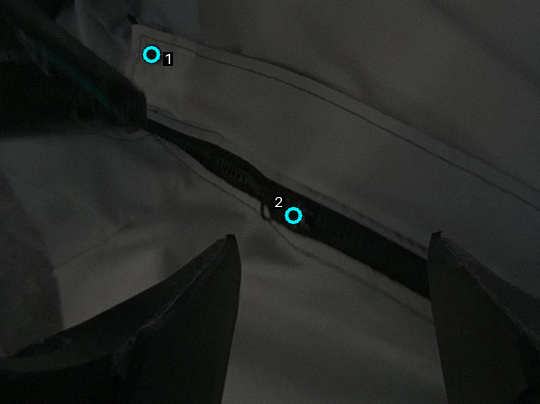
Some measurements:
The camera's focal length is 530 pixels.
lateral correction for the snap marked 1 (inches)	left 4.5
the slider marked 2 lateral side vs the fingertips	left
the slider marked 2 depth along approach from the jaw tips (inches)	2.1
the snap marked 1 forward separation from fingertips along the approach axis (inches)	7.4
